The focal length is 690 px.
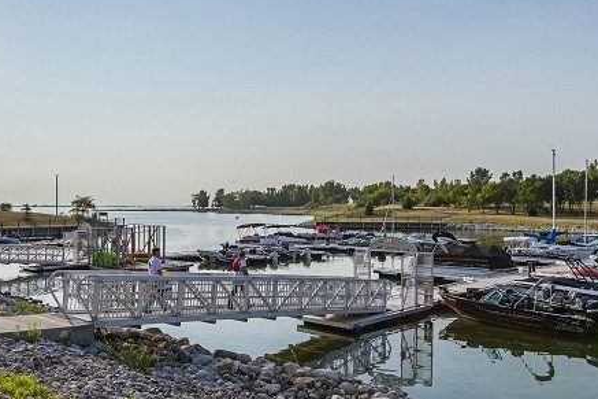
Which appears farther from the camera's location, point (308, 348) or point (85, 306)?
point (308, 348)

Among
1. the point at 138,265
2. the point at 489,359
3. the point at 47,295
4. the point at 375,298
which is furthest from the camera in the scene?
the point at 138,265

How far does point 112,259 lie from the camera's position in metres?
36.8

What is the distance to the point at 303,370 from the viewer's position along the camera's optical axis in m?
16.3

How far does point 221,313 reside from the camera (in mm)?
20864

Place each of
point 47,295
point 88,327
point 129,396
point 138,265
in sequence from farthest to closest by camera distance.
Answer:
point 138,265, point 47,295, point 88,327, point 129,396

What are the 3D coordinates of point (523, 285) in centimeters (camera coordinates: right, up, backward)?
(1018, -395, -3191)

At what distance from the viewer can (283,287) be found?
2373 cm

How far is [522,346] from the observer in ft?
82.7

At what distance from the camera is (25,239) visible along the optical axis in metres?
62.7

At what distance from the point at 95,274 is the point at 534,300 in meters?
17.7

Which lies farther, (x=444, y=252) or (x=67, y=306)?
(x=444, y=252)

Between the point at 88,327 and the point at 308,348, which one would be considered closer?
the point at 88,327

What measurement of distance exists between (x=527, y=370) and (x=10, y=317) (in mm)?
14976

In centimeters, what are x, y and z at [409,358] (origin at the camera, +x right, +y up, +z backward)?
(359, -519, -2261)

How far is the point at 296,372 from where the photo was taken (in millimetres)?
16046

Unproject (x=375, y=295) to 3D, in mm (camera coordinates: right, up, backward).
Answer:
(2960, -3747, -26992)

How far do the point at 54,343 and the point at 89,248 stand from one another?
80.3ft

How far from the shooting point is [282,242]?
2720 inches

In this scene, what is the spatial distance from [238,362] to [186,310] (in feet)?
14.5

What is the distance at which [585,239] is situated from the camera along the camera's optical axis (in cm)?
6862

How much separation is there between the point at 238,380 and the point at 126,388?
308cm

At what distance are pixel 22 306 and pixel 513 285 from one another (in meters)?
20.8
